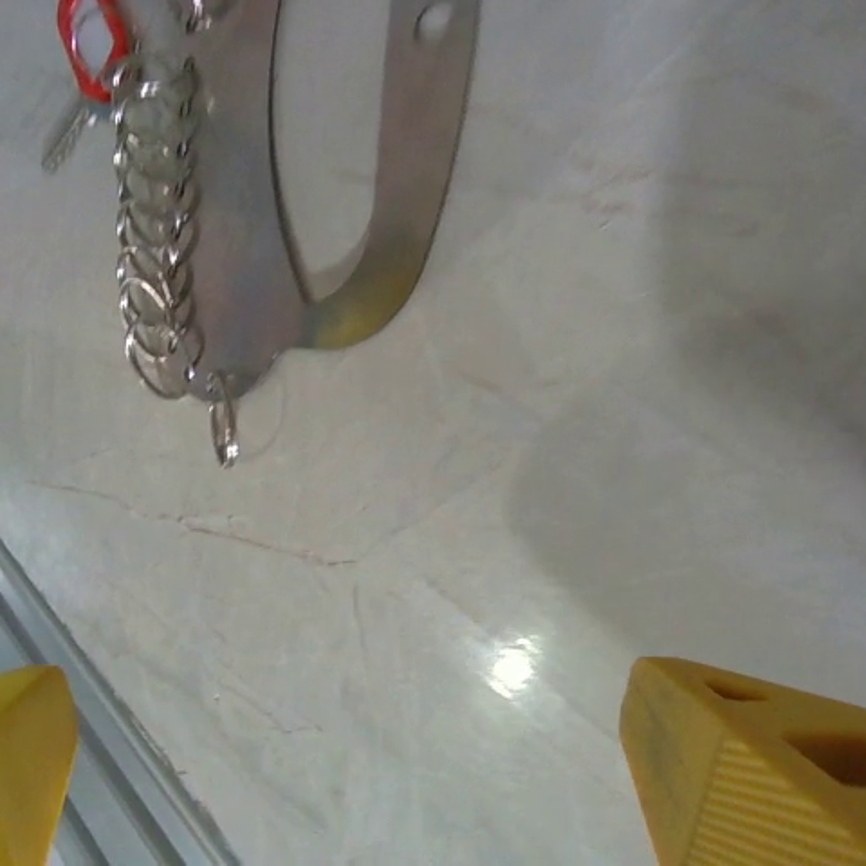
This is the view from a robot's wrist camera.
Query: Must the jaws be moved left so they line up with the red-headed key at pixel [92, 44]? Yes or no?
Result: yes
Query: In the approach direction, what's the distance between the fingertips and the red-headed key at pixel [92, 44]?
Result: about 16.2 centimeters
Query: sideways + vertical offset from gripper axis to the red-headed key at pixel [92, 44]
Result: left 7.1 centimeters, then up 8.4 centimeters
